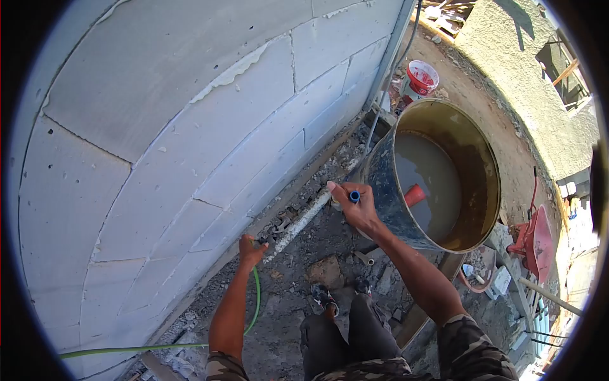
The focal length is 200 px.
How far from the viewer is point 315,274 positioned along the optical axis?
120.2cm

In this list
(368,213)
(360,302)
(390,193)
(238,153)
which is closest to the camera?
(368,213)

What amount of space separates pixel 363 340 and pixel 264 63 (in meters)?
0.861

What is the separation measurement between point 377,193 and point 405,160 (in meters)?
0.354

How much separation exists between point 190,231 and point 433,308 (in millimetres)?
658

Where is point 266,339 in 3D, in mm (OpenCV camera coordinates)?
(-298, 1080, 1067)

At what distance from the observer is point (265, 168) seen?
662 millimetres

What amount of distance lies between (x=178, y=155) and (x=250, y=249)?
1.182ft

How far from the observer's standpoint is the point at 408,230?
564 millimetres

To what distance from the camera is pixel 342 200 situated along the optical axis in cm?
35.7

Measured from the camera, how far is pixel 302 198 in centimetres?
128.8

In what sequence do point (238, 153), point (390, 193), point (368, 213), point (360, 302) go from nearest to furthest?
point (368, 213), point (238, 153), point (390, 193), point (360, 302)

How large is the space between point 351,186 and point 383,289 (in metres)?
1.203

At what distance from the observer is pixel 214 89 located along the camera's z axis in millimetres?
254

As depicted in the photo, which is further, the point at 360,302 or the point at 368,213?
the point at 360,302

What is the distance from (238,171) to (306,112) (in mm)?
280

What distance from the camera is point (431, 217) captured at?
843 millimetres

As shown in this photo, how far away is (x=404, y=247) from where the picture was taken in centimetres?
33.1

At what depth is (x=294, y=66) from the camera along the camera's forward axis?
369mm

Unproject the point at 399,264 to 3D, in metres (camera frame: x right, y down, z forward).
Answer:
(0.180, 0.149, 0.334)

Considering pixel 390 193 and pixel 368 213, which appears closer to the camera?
pixel 368 213

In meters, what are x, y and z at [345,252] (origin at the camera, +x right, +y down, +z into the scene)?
(0.254, 0.430, 1.261)
